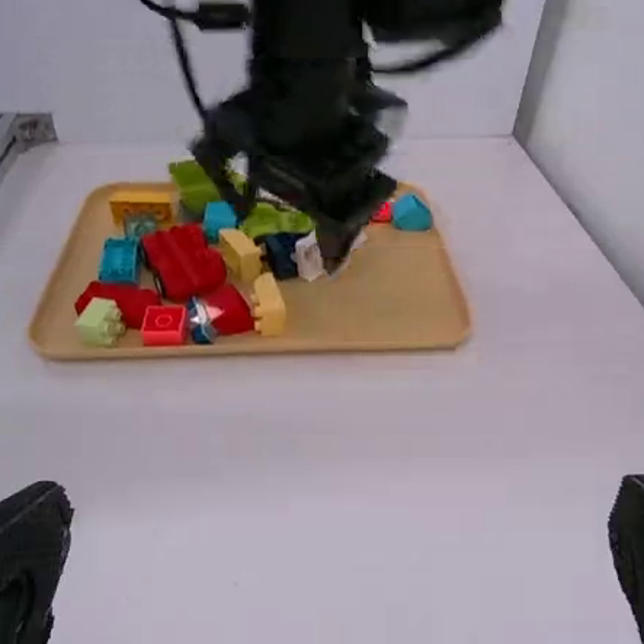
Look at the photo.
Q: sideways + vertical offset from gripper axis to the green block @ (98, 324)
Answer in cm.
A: Shift 19cm left and 14cm down.
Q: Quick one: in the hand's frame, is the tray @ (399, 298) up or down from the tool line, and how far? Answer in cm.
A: Move the gripper 16cm down.
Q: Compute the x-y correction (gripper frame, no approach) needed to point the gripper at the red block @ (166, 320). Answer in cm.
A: It's 15cm left and 15cm down.
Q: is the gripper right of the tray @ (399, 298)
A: no
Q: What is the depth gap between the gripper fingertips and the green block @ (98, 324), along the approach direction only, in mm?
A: Close to 325mm.
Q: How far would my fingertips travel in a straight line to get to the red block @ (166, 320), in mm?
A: I'd put it at 403mm.
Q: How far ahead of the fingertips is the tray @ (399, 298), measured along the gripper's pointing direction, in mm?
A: About 415mm along the axis.
